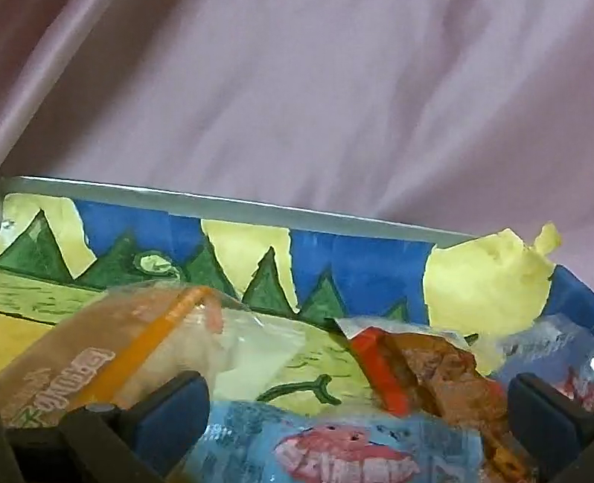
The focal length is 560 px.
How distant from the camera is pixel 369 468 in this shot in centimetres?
14.8

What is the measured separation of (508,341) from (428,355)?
3.52 inches

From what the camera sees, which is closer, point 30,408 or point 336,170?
point 30,408

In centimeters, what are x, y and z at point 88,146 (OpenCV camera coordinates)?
(-12.6, -5.7, 31.6)

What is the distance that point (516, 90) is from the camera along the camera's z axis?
0.338m

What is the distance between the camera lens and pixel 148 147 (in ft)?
1.087

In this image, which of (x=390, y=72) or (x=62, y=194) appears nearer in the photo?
(x=62, y=194)

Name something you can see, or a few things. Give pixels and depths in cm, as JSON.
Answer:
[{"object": "blue sachet", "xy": [345, 466], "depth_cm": 14.9}]

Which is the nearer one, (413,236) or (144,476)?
(144,476)

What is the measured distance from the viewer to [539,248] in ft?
1.159

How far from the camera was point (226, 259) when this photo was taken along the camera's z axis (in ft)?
1.005

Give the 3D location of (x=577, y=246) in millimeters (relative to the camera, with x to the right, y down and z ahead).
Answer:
(259, 4, 472)

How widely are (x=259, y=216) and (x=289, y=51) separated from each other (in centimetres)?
10.5

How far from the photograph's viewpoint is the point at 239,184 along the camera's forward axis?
13.70 inches

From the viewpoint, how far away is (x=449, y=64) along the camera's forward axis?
0.334 meters

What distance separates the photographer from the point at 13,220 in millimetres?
268

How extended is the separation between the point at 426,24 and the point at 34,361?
0.297 meters

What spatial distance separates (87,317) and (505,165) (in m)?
0.313
